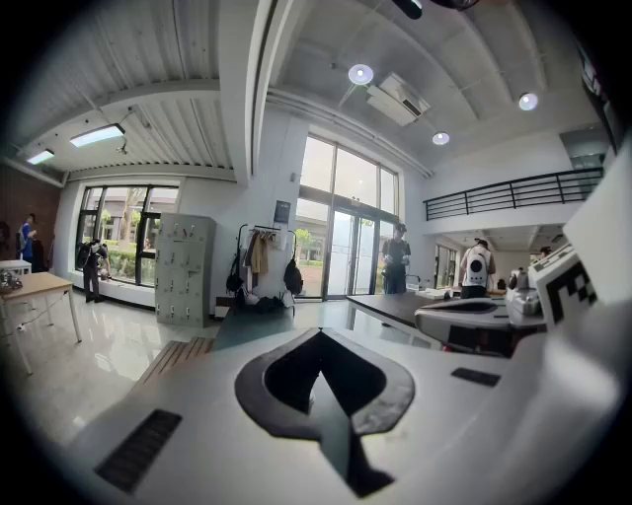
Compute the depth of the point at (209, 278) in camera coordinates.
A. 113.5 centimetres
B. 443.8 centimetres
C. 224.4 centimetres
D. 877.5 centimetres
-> C
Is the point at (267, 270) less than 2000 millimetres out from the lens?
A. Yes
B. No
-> B
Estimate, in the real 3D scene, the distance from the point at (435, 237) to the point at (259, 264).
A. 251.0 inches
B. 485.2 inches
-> A
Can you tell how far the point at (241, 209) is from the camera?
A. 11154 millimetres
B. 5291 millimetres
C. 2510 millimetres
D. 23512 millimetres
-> C
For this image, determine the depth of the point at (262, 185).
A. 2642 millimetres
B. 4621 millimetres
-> A
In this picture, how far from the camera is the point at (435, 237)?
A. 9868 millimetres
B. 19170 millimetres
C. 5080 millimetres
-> C
